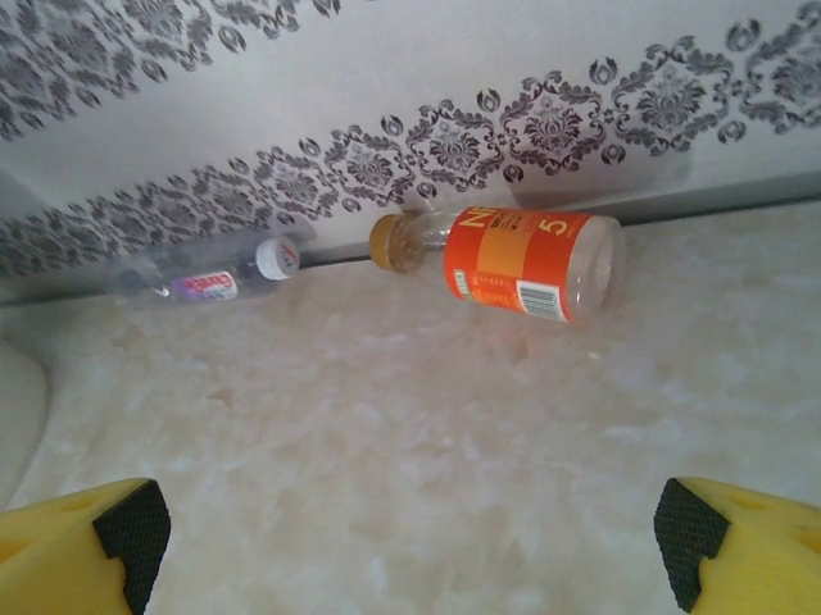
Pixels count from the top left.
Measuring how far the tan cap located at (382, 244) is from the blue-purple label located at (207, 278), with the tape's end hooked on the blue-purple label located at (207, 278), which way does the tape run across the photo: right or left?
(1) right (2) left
(1)
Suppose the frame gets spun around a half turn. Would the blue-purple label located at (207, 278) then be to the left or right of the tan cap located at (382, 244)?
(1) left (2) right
(2)
